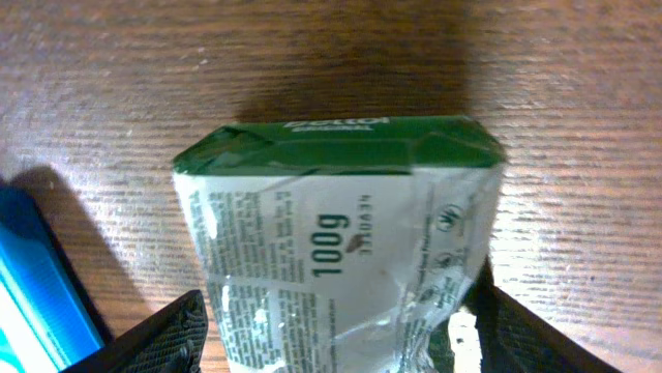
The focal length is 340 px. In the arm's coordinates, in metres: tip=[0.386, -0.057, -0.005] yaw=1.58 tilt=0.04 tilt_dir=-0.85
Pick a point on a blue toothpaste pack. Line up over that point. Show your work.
Blue toothpaste pack: at (30, 280)
Where the gripper would land: (328, 296)
Offset right in the picture ≈ -0.077 m
Offset up in the picture ≈ 0.012 m
Picture right, in the arm's axes = (cos(yaw), sin(yaw)) = (cos(1.58), sin(1.58)) = (-0.009, 1.000)
Picture up, in the arm's axes = (-sin(yaw), cos(yaw)) = (-1.000, -0.009)
Move = offset right · picture right + offset up · picture up = -0.077 · (-0.009, 1.000) + 0.012 · (-1.000, -0.009) = (-0.011, -0.077) m
New position = tip + move = (0.386, -0.057) + (-0.011, -0.077) = (0.375, -0.134) m
Length of the move = √((-0.011)² + (-0.077)²) = 0.078 m
Lined up before moving (within 0.02 m)? 0.078 ≥ 0.02, so no
